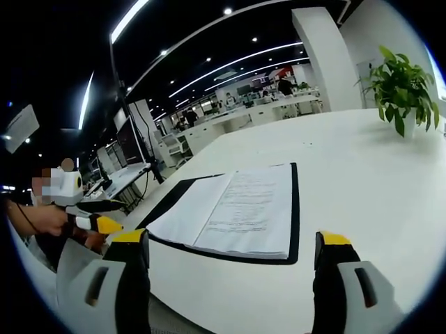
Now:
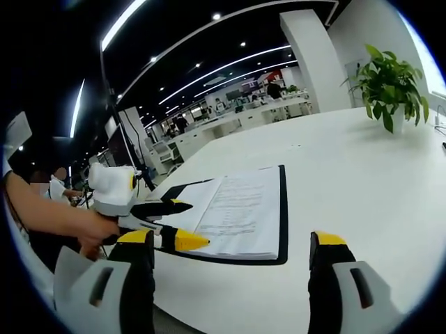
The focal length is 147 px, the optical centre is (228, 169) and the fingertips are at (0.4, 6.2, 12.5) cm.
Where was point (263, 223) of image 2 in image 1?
[275, 221]
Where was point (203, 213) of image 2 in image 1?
[213, 209]
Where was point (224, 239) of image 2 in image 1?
[234, 236]
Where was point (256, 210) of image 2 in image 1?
[268, 208]
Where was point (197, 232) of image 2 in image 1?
[206, 227]
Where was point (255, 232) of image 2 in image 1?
[266, 230]
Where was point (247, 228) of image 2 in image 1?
[258, 226]
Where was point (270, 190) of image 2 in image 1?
[281, 188]
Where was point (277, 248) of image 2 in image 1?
[288, 248]
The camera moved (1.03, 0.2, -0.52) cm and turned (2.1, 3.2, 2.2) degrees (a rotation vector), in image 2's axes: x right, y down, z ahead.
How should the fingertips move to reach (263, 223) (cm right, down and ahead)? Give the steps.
Same point in image 1: (275, 221)
Lens distortion: small
Without the rotation = (275, 221) rotated by (-2.1, -3.2, -2.2) degrees = (269, 225)
Disparity in x = 269 − 263 = 6 px, too small to triangulate
Estimated depth ≈ 25.7 cm
Right of the camera ≈ 6.6 cm
Down from the camera ≈ 10.0 cm
Offset = (right, down, depth) − fingertips = (6.6, 10.0, 25.7) − (0.4, 6.2, 12.5) = (6.2, 3.8, 13.2) cm
Would closing now pinch that exact spot? no
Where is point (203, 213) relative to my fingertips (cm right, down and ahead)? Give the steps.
Same point in image 1: (213, 209)
Lens distortion: small
Without the rotation = (213, 209) rotated by (-2.1, -3.2, -2.2) degrees = (206, 216)
Disparity in x = 206 − 203 = 3 px, too small to triangulate
Estimated depth ≈ 35.8 cm
Right of the camera ≈ -6.3 cm
Down from the camera ≈ 11.2 cm
Offset = (right, down, depth) − fingertips = (-6.3, 11.2, 35.8) − (0.4, 6.2, 12.5) = (-6.7, 5.0, 23.3) cm
Would closing now pinch that exact spot? no
